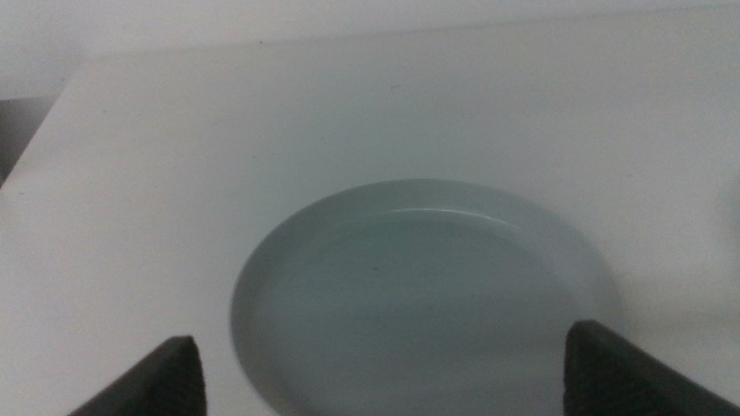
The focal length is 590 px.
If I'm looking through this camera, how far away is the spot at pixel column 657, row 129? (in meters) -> Approx. 0.443 m.
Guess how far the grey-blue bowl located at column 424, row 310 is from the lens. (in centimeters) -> Approx. 30.4 cm.
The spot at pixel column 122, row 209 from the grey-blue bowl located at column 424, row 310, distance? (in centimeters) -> Approx. 21.4 cm.
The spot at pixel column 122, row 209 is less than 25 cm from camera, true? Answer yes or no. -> No.
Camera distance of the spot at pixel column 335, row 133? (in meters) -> Approx. 0.457 m.
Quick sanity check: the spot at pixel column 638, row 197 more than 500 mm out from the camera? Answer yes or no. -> No.
